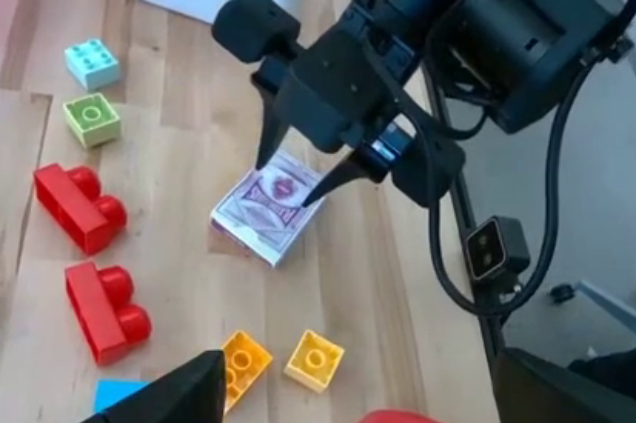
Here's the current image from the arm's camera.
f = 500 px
sideways move needed to align with the red block at column 114, row 320, in cm? No need to be exact. Left: 14 centimeters
How far is it, along the gripper's heading, from the fingertips to the red block at column 114, row 320, in cm? No need to be exact. ~20 centimeters
